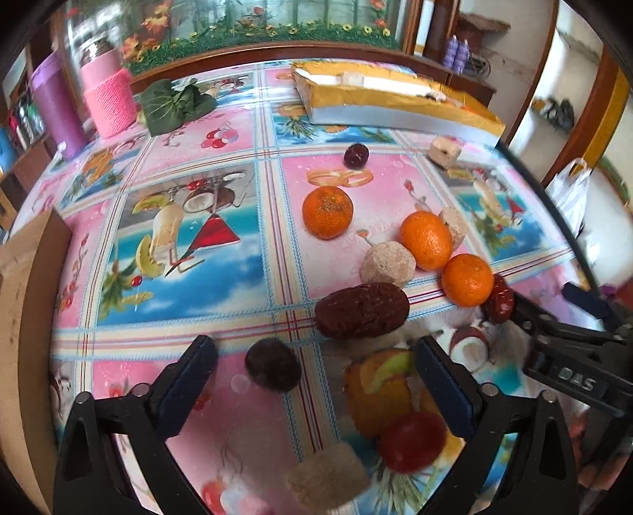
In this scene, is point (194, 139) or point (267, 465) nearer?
point (267, 465)

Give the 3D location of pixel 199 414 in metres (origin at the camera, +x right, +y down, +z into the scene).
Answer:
(-0.057, 0.073, 0.094)

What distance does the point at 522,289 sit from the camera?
5.55 inches

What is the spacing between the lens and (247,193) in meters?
0.170

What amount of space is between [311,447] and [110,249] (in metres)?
0.192

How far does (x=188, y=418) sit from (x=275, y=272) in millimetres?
95

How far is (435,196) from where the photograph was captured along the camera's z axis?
18.4cm

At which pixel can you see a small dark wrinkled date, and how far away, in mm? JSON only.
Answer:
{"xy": [273, 365], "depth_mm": 91}

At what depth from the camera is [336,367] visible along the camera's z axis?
113 millimetres

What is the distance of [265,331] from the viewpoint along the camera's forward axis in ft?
0.394

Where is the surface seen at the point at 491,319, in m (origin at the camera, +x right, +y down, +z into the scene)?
(0.111, 0.033, 0.122)

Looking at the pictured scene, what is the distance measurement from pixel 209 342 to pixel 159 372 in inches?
1.54

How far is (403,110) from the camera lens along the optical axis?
21.5cm

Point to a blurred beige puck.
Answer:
(328, 479)

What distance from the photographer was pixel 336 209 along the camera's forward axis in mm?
135

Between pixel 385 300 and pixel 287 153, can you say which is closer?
pixel 385 300

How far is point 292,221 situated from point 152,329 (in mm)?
112

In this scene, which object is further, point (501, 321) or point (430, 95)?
point (430, 95)

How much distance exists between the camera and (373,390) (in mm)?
107
